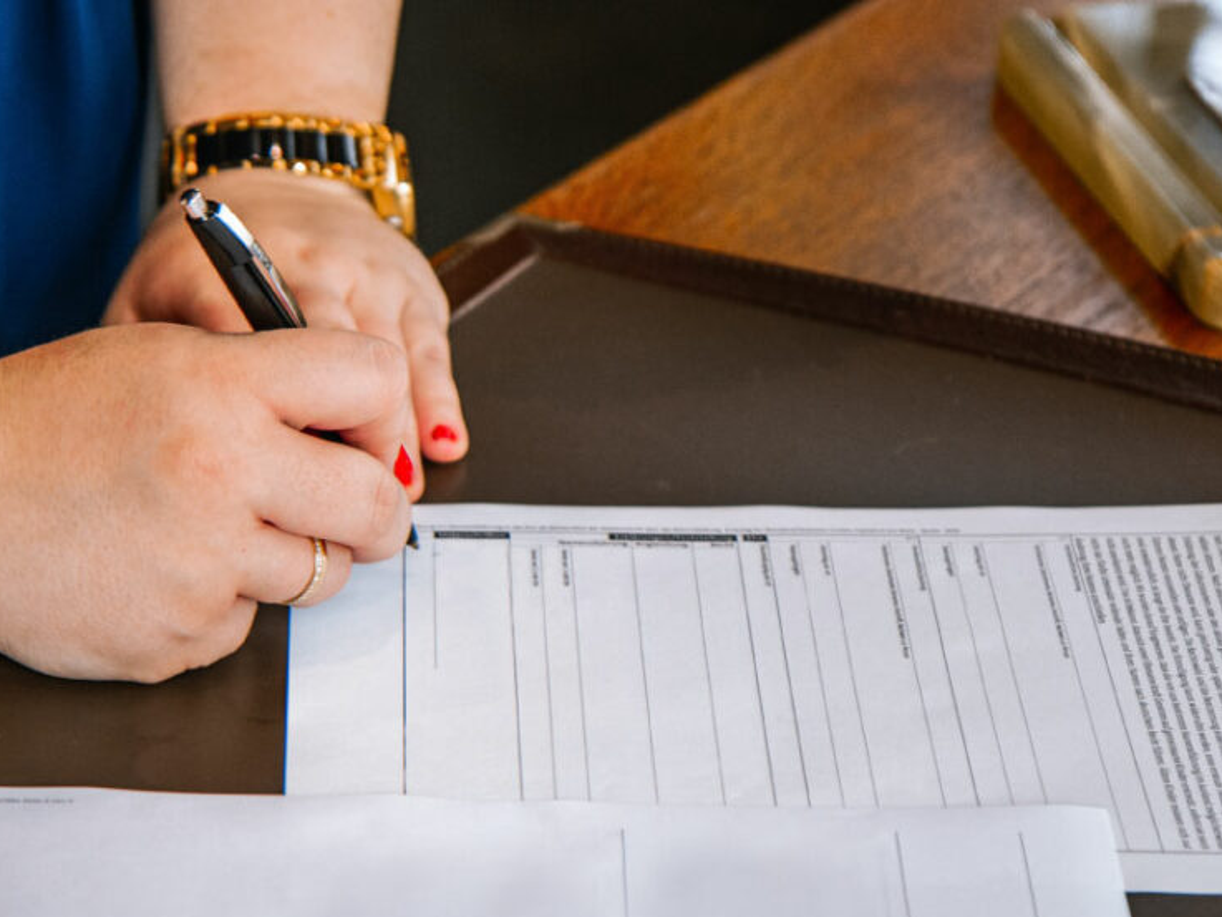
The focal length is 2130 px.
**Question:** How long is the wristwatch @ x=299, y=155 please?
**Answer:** 7.1 centimetres

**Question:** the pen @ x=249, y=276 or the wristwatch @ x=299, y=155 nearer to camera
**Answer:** The pen

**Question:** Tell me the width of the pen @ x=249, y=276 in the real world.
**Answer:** 1.2 centimetres

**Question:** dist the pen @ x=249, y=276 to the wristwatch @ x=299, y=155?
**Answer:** 12.4 centimetres

